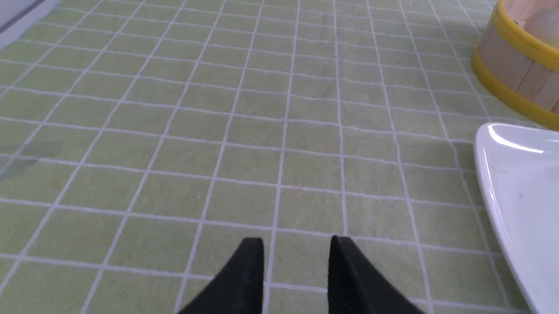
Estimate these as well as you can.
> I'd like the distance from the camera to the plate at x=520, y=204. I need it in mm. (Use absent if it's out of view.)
301 mm.
